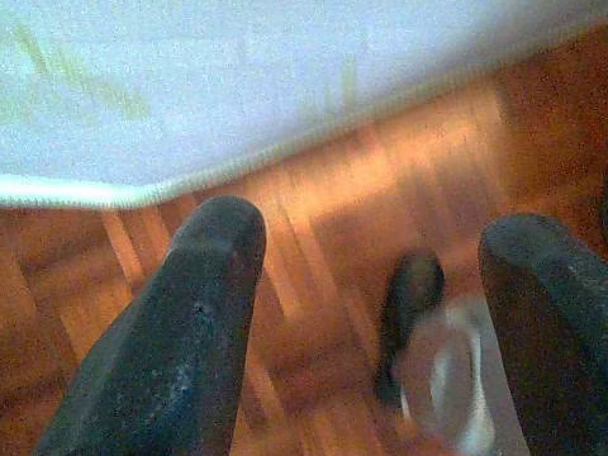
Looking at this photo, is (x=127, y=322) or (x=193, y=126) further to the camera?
(x=193, y=126)

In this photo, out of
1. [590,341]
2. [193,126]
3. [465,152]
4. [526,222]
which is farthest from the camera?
[465,152]

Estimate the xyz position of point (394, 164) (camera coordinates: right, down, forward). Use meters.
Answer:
(0.114, -0.081, 0.638)

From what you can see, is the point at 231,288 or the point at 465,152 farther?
the point at 465,152

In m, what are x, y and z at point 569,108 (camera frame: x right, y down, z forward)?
(0.332, -0.150, 0.612)

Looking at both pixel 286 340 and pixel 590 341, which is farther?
pixel 286 340

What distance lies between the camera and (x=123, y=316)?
0.227 feet

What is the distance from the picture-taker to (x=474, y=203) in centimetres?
63.4

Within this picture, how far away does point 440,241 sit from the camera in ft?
2.106

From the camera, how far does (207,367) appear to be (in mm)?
64

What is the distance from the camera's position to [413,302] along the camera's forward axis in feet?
2.003

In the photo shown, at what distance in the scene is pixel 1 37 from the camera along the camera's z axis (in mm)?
214

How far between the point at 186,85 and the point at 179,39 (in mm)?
65

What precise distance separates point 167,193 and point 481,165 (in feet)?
1.307

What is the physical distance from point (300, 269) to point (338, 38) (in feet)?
1.190

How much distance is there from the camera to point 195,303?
0.068 metres

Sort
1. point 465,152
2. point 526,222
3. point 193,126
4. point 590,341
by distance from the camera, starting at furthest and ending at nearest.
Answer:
point 465,152 > point 193,126 > point 526,222 > point 590,341

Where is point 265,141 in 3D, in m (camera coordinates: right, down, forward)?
(-0.045, -0.101, 0.597)

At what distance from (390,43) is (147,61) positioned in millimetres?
207

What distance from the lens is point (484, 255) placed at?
9.9cm

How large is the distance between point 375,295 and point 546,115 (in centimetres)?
31.4

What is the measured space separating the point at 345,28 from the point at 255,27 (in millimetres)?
80

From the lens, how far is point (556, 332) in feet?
0.228
